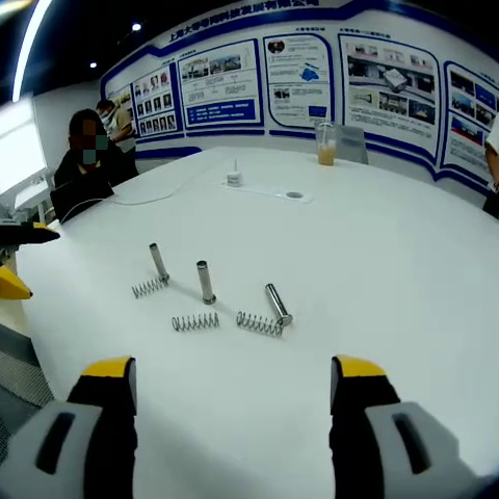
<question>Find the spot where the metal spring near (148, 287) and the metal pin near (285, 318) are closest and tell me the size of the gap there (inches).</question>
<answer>5</answer>
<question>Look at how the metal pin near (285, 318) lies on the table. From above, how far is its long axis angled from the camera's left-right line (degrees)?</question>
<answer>71</answer>
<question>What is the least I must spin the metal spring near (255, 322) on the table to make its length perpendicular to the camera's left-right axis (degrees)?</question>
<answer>70</answer>
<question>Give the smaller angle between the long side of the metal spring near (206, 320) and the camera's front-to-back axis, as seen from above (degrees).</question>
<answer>80</answer>
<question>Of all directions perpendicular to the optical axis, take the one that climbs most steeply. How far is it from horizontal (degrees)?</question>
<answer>54</answer>
